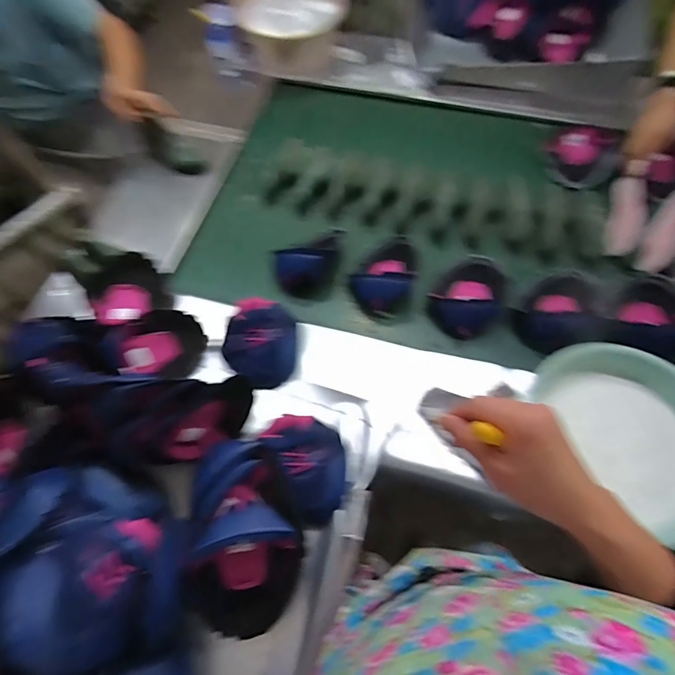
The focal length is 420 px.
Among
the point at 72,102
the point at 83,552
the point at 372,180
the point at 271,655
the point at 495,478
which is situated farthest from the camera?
the point at 72,102

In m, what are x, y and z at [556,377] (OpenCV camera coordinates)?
(0.399, 0.072, 0.762)

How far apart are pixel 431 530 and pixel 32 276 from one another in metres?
1.244

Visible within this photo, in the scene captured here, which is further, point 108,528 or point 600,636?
point 108,528

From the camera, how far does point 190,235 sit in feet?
3.363

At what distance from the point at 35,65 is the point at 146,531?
114.1 cm

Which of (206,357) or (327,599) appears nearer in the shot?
(327,599)

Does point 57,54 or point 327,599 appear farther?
point 57,54

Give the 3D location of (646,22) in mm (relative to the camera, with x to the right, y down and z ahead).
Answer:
(718, -732, 970)

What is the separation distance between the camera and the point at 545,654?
0.212m

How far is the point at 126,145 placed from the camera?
1210mm

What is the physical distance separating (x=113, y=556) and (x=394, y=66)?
1317 millimetres

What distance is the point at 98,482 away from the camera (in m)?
0.651

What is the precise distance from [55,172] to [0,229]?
0.239m

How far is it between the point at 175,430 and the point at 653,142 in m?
1.160

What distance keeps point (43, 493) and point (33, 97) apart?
1098mm

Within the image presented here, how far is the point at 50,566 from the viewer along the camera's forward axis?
0.503 meters

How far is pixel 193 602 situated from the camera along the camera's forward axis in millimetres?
627

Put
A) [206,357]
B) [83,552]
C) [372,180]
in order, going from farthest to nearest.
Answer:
1. [372,180]
2. [206,357]
3. [83,552]

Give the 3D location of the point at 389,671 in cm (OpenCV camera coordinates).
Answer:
(3.1, 20.0, 25.0)

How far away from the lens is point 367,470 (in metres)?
0.726

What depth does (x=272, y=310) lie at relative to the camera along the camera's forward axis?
2.709 ft

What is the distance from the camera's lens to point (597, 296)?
87.2 centimetres
